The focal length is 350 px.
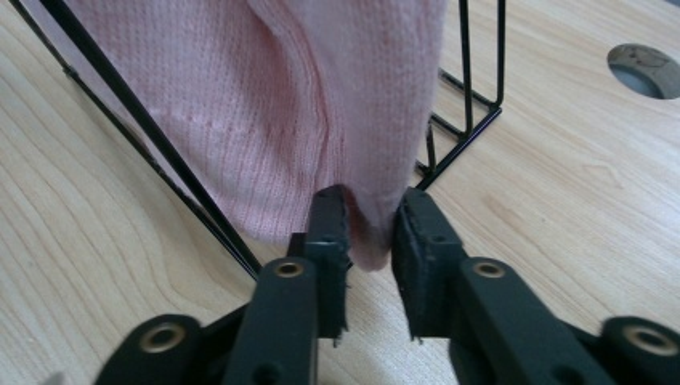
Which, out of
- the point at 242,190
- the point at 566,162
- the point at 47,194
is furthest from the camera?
the point at 566,162

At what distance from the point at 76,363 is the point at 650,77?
1.125ft

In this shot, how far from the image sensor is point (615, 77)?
21.9 centimetres

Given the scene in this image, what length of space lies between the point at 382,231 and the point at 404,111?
36mm

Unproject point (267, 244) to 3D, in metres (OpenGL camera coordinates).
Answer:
(-0.032, -0.023, -0.154)

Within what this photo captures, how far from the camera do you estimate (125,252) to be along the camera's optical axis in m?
0.152

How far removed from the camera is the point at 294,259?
7.0cm

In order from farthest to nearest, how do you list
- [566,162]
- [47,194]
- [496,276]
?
[566,162]
[47,194]
[496,276]

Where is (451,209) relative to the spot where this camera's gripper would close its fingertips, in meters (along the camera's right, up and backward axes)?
(0.046, -0.002, -0.057)

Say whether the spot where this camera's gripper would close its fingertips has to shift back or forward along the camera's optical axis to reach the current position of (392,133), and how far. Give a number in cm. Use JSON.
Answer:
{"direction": "back", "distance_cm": 3.9}

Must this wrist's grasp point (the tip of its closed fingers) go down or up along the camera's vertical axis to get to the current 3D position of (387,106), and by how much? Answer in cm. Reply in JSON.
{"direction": "up", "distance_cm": 2.4}

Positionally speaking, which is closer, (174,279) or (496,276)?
(496,276)

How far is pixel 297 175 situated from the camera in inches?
4.49

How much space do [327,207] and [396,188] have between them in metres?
0.018

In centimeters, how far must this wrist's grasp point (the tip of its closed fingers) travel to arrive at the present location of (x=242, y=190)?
4.4

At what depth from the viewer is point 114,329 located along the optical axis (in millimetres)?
137

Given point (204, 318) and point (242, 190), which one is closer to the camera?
point (242, 190)

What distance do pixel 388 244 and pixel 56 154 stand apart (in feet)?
0.577

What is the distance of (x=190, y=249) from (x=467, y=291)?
12.8 cm

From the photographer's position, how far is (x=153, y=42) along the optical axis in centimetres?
8.5

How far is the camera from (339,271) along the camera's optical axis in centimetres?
7.2

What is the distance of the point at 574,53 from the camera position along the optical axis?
0.745ft

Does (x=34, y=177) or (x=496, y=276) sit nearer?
(x=496, y=276)

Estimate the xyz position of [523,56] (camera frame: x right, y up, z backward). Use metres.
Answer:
(0.119, 0.087, -0.223)

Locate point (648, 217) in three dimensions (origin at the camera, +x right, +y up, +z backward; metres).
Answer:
(0.155, -0.013, -0.173)

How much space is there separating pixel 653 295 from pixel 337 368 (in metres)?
0.144

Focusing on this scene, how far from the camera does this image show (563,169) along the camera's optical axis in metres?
0.184
